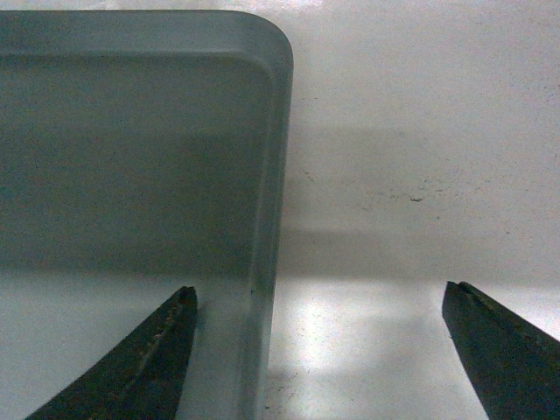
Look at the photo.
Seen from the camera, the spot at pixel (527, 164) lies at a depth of thirteen centimetres.
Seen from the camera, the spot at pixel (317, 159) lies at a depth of fourteen centimetres.
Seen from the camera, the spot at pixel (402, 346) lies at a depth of ten centimetres.
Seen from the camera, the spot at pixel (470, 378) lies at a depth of nine centimetres.
